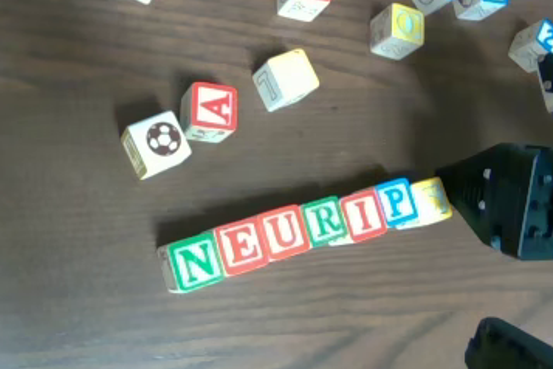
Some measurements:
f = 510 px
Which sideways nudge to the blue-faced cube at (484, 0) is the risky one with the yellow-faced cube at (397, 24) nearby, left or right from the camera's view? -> left
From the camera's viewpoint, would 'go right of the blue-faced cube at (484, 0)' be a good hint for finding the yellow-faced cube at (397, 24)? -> no
